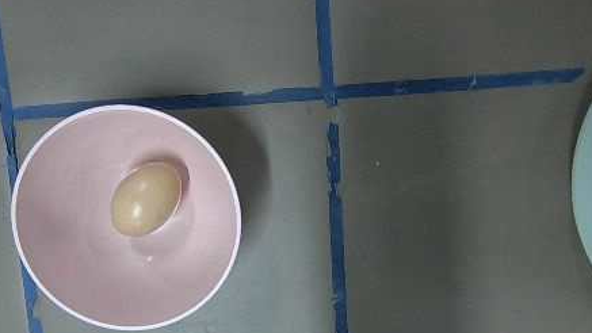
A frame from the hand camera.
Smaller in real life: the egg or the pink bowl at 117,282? the egg
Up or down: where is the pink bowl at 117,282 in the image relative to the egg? down
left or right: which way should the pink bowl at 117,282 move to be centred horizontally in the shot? right
